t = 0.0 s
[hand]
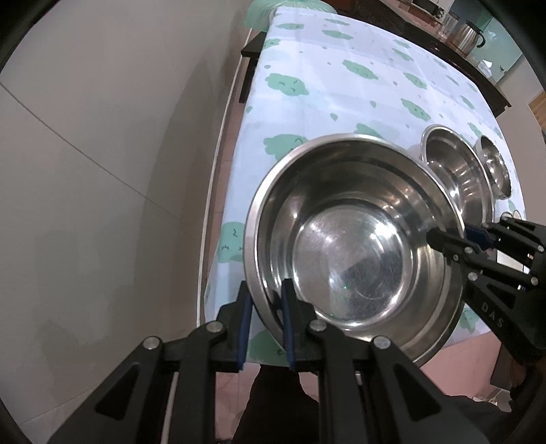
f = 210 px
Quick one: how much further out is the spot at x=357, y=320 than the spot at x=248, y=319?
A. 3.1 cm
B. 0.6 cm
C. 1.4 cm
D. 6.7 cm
D
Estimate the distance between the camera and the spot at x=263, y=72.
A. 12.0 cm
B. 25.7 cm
B
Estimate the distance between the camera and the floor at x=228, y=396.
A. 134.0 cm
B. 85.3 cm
B
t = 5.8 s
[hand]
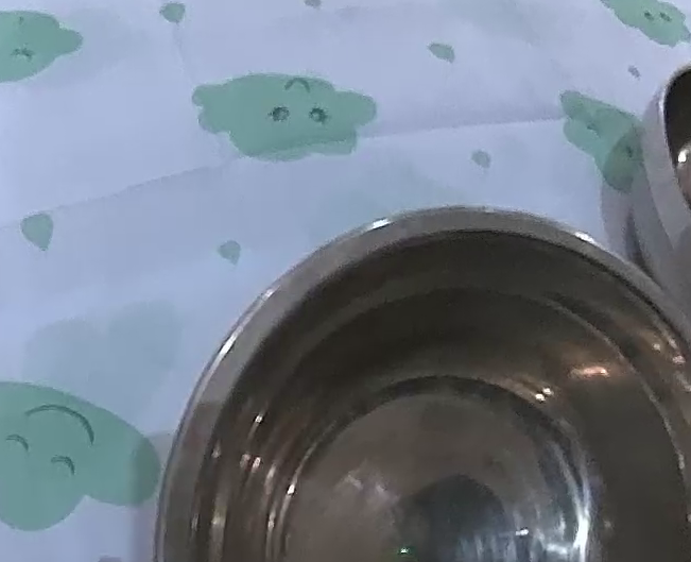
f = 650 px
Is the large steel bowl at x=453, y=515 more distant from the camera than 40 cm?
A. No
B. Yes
A
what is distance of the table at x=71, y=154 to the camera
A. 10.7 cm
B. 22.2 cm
B
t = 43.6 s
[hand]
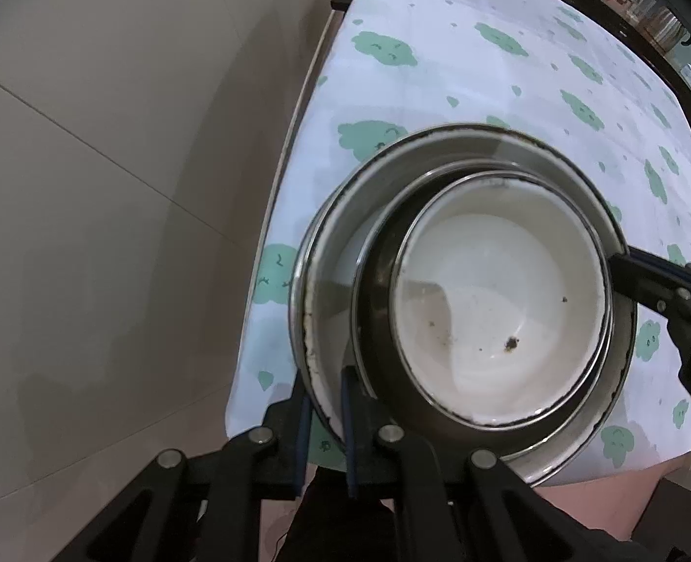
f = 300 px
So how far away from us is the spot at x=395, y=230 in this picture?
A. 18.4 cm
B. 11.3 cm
B
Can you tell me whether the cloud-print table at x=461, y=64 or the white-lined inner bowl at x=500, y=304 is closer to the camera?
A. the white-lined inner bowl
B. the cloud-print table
A
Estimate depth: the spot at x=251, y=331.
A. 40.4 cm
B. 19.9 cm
B
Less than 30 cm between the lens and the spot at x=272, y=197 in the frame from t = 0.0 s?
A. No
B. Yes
B
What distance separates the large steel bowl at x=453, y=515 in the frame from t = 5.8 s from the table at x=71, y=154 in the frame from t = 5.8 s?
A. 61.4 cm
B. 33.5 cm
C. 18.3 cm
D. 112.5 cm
C
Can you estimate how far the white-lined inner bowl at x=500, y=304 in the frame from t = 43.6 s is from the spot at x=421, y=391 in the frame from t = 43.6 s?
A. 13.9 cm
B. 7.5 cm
B
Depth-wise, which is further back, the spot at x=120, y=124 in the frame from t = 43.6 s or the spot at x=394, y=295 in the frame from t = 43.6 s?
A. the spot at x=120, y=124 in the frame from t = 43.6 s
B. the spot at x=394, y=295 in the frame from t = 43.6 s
A
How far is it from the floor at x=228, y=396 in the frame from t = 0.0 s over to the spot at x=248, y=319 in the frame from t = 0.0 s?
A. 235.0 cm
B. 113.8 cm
B
